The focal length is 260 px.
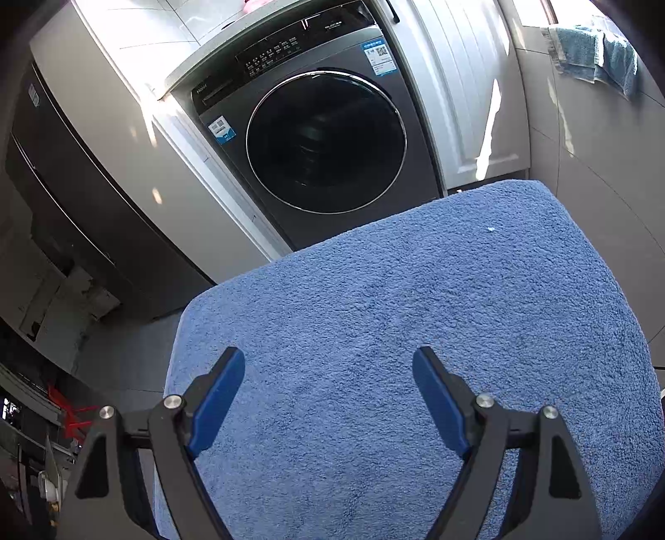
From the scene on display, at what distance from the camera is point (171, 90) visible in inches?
20.66

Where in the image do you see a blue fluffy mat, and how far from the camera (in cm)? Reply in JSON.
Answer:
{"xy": [416, 332], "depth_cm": 20.5}

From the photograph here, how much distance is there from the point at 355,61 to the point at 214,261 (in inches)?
34.68

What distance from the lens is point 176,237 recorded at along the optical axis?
2.842ft

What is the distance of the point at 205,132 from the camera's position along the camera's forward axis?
0.644 m

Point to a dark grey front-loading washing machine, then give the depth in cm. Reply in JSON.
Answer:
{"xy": [324, 141], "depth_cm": 66.2}

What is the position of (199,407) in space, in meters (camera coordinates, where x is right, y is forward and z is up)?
(-0.043, 0.069, -0.042)

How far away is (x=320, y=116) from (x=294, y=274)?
527mm

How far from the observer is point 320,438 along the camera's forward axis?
0.184 meters

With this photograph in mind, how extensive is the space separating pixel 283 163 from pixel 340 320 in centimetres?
63.3

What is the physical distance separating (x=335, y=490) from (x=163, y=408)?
6.25 inches

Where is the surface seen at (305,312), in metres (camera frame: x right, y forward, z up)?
(-0.025, 0.276, -0.035)

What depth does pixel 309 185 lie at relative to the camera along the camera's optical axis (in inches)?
30.64

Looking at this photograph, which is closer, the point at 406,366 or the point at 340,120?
the point at 406,366

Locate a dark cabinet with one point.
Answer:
[62,179]

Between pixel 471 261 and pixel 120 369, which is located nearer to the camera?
pixel 471 261

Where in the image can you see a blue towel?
(594, 54)

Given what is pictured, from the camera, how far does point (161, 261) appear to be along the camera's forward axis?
103.1 centimetres

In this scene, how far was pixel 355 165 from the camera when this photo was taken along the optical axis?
2.352 ft

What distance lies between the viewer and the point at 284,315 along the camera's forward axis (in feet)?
0.946

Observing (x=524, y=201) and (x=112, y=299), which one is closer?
(x=524, y=201)
